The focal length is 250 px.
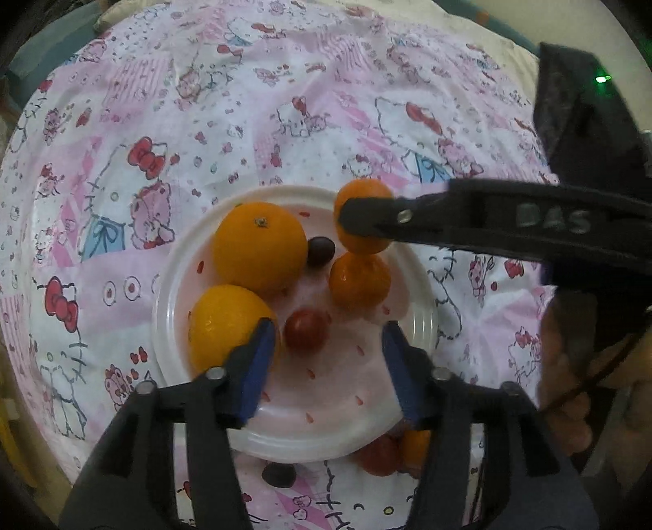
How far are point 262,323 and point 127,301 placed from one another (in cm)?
11.9

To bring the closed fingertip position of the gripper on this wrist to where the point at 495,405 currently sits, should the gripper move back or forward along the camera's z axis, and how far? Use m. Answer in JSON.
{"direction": "back", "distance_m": 0.071}

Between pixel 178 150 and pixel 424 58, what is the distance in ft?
1.480

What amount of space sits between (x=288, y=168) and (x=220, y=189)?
63 millimetres

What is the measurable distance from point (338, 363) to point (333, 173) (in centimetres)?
16.1

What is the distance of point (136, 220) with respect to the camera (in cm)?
16.1

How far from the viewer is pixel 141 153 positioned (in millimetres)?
180

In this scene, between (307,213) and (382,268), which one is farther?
(307,213)

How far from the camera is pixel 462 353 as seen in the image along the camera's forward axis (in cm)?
18.4

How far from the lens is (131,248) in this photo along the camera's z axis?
153 millimetres

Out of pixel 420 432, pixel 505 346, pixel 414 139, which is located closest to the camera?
pixel 420 432

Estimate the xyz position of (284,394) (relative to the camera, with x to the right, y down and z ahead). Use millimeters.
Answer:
(-30, 92, 156)

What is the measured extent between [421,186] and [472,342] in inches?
6.16

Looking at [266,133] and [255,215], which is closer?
[255,215]

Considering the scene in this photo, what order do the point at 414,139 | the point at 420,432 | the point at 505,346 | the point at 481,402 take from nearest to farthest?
the point at 481,402 → the point at 420,432 → the point at 505,346 → the point at 414,139

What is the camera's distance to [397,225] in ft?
0.331

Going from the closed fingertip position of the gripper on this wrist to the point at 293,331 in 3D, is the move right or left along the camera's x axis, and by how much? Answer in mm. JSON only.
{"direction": "left", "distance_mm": 21}

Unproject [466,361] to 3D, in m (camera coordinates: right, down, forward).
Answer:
(0.121, 0.087, 0.182)

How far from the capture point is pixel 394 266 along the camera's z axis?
0.192 m

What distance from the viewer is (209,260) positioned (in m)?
0.169

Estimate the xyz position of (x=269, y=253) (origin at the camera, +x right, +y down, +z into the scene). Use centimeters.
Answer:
(-3.4, -0.5, 14.5)

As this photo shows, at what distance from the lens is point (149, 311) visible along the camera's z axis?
5.66 inches

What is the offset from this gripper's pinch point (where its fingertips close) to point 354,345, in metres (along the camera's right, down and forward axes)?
(0.020, 0.027, 0.048)

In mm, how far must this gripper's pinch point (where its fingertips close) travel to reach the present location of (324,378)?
60

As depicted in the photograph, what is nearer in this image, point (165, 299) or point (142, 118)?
point (165, 299)

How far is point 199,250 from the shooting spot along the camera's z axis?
6.51 inches

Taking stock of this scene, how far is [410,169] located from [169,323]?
0.250 meters
